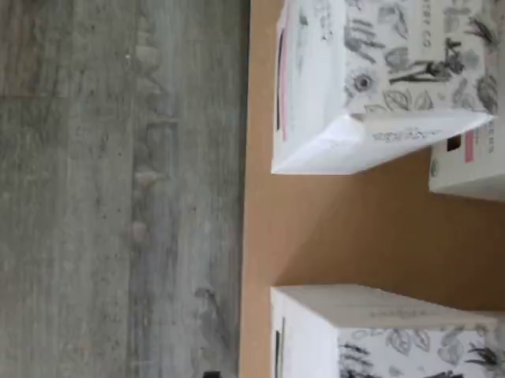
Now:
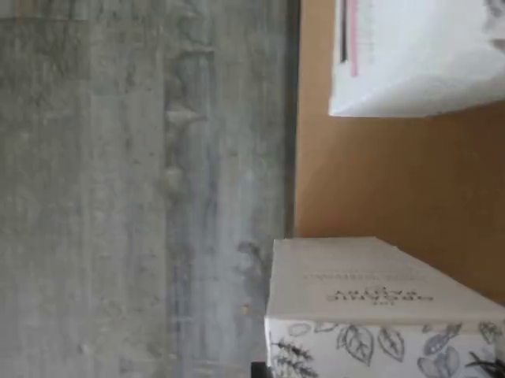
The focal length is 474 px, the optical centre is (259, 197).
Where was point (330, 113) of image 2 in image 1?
[271, 172]
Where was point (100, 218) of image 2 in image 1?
[69, 268]
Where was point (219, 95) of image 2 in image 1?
[181, 159]
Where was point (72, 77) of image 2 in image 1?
[51, 144]
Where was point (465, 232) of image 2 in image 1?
[389, 273]
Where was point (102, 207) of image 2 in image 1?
[71, 258]
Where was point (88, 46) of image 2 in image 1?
[67, 118]
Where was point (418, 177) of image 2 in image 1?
[347, 226]
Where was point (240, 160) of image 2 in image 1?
[198, 215]
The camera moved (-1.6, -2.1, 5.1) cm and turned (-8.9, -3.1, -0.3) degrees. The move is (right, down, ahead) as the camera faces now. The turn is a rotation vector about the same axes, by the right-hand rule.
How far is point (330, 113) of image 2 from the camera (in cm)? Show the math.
In image 1: (271, 172)
Lens distortion: small
With the camera's turn undone = (271, 172) rotated by (8.9, 3.1, 0.3) degrees = (298, 97)
Disparity in x = 298 − 330 = -32 px
Pixels from centre = 298 − 259 = 39 px
Depth = (focal length × move right − pixels from centre × move ahead) / disparity = (474 × (-1.6) − 39 × 5.1) / (-32) = (-758.4 − 198.9) / (-32) = -957.3 / (-32) = 29.9 cm
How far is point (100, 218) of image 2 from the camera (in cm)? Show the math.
In image 1: (69, 268)
Lens distortion: small
With the camera's turn undone = (69, 268) rotated by (8.9, 3.1, 0.3) degrees = (100, 192)
Disparity in y = 192 − 218 = -26 px
Pixels from centre = 192 − 197 = -5 px
Depth = (focal length × move down − pixels from centre × move ahead) / disparity = (474 × (-2.1) − (-5) × 5.1) / (-26) = (-995.4 − (-25.5)) / (-26) = -969.9 / (-26) = 37.3 cm
